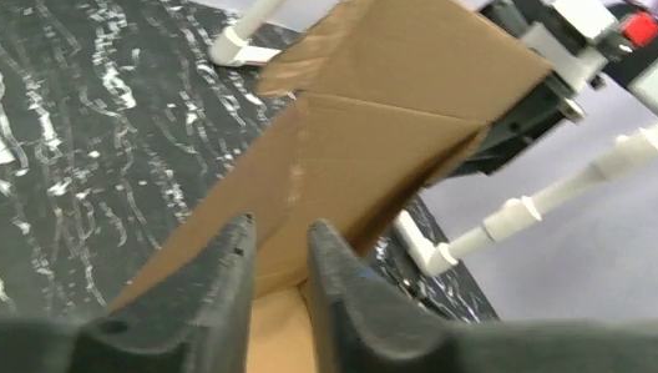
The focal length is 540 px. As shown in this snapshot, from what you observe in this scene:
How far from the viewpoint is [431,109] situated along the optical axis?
0.302m

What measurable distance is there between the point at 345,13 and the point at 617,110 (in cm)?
75.9

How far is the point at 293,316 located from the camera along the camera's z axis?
19.95 inches

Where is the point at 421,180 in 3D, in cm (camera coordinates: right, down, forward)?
(6.9, -0.5, 41.5)

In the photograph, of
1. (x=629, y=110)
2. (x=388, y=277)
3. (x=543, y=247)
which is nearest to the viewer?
(x=388, y=277)

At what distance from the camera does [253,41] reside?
80.5 centimetres

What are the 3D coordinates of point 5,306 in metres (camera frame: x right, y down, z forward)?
(-0.203, 0.075, 0.324)

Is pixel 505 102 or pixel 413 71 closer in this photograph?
pixel 413 71

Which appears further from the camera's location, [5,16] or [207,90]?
[207,90]

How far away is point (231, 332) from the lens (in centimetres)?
8.8

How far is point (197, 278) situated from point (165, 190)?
413mm

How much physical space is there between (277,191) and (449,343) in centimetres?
17.5

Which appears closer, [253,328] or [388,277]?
[253,328]

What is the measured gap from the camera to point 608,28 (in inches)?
15.34

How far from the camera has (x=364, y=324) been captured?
7.5 cm

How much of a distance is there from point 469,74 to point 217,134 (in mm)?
369

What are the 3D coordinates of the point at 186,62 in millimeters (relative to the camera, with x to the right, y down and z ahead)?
(-174, -150, 639)

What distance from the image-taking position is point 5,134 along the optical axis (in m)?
0.391

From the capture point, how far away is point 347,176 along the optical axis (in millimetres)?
311

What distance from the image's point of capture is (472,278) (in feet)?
2.965

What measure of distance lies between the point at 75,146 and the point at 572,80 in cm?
40.5

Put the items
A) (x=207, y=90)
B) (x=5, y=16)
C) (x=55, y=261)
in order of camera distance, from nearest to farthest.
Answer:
(x=55, y=261) < (x=5, y=16) < (x=207, y=90)

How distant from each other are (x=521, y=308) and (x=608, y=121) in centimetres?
32.0
